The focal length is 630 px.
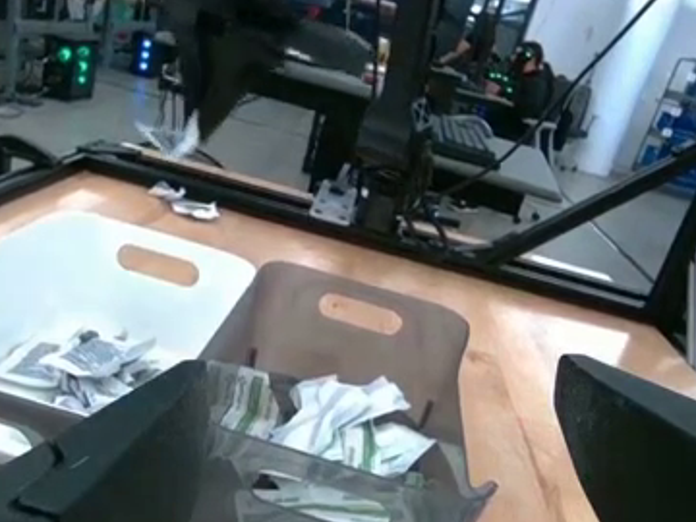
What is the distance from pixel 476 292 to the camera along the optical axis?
73.5 centimetres

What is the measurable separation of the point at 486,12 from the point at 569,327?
3514 millimetres

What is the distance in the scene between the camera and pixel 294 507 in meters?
0.270

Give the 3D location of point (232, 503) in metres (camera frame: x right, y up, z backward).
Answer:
(-0.050, -0.105, -0.267)

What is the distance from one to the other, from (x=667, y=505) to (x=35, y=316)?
1.293 feet

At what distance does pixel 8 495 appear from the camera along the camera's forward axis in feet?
0.196

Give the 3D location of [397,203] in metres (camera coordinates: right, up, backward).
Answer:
(0.058, 0.067, -0.749)

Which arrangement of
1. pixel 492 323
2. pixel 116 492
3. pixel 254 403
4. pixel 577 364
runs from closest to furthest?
pixel 116 492
pixel 577 364
pixel 254 403
pixel 492 323

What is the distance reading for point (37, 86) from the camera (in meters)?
4.142

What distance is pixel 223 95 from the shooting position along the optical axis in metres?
0.409

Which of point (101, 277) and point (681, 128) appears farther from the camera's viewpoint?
point (681, 128)

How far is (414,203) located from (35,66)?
164.48 inches

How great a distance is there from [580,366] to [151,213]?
64.3 centimetres

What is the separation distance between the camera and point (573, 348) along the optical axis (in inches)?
25.69

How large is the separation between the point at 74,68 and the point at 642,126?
3921 mm

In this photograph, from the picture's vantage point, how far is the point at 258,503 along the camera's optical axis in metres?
0.265

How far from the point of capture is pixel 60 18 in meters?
4.255

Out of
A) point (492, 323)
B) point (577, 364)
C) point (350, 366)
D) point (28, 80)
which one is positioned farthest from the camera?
point (28, 80)

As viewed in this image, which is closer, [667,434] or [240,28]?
[667,434]

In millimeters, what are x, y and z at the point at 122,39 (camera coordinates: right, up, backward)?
(-1755, 1722, -4801)

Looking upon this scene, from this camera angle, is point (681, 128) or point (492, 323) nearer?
point (492, 323)

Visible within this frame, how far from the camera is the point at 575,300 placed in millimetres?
796

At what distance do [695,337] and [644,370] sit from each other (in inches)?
2.90
